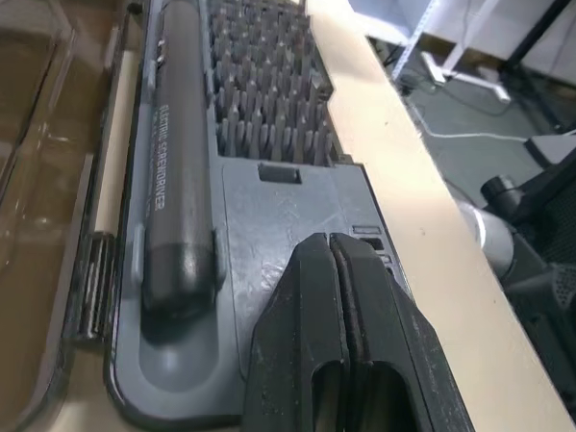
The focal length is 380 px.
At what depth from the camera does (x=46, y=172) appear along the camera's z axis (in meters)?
0.110

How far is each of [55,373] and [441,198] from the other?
156mm

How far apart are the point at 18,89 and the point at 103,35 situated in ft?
0.160

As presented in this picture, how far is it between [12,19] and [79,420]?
0.153 meters

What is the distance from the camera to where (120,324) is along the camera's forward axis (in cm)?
8.1

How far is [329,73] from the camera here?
20.8cm

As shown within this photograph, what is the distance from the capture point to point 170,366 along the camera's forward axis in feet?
0.258

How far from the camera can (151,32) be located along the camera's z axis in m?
0.147

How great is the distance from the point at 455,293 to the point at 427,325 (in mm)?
81

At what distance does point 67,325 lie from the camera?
86 mm

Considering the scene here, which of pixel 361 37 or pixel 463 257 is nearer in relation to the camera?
pixel 463 257

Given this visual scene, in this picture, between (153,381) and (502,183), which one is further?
(502,183)

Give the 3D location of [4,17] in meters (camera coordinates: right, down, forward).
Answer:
(-0.110, -0.077, 0.147)

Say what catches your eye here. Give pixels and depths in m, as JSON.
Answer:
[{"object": "dark screwdriver handle", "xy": [172, 176], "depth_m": 0.098}]

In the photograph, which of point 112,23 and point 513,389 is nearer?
point 513,389

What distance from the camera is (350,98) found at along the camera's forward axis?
0.199m

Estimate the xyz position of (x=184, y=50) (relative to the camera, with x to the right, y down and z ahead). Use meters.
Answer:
(-0.037, -0.059, 0.135)

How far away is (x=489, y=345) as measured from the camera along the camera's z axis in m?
0.128
